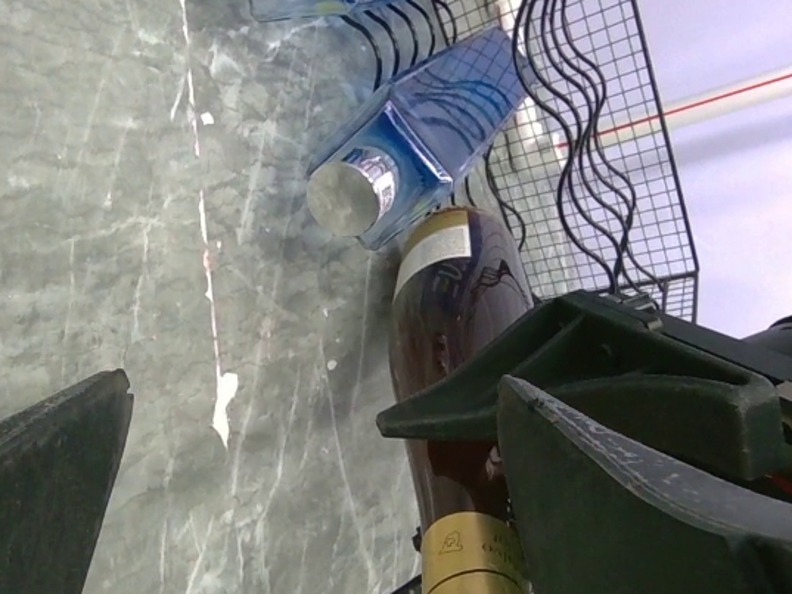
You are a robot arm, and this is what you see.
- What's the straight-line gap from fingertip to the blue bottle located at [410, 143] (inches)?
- 6.8 inches
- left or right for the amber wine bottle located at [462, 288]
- Right
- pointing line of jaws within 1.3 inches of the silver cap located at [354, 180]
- Nope
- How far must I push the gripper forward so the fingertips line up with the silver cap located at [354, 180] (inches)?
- 5.2 inches
